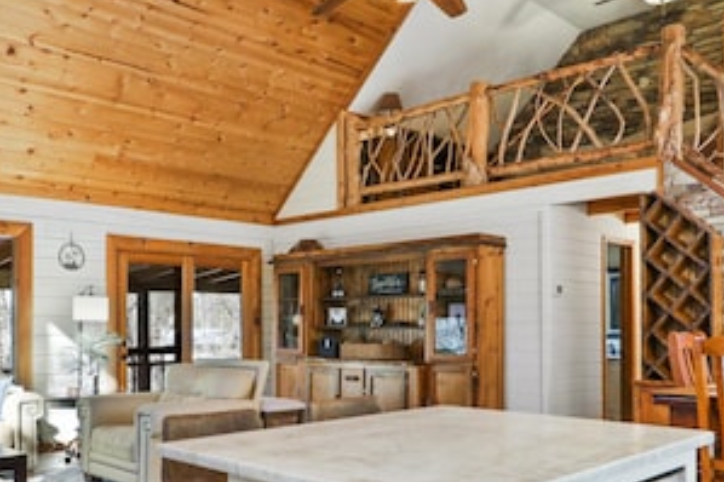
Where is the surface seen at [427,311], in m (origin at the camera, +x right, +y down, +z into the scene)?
(0.56, 0.64, 6.78)

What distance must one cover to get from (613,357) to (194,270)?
4408 millimetres

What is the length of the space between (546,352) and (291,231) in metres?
3.34

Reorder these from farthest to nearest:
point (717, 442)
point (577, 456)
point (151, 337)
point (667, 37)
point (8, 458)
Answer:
point (151, 337) → point (667, 37) → point (8, 458) → point (717, 442) → point (577, 456)

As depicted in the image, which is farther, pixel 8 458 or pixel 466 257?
pixel 466 257

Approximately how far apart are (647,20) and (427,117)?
2990mm

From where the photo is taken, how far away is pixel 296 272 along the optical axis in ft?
26.0

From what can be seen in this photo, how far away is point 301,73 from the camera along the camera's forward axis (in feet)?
23.6

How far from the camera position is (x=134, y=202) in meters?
7.39

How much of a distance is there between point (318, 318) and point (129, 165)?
7.86 ft

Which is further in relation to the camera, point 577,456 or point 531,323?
point 531,323

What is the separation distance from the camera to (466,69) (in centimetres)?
875

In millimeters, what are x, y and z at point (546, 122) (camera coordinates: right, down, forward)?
(2132, -1356, 9468)

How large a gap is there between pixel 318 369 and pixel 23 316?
281 centimetres

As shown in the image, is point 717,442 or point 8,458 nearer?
point 717,442

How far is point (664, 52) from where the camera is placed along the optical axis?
6.19 m

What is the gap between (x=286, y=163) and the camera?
8.12m

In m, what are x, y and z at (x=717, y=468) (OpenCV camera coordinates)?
(1.37, 0.89, 3.01)

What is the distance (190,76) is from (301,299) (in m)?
2.53

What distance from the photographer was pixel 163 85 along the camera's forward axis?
6.43m

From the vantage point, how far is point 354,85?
775 centimetres

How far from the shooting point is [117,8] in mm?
5653

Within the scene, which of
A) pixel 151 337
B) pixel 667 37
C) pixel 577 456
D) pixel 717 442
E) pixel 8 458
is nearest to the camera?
pixel 577 456
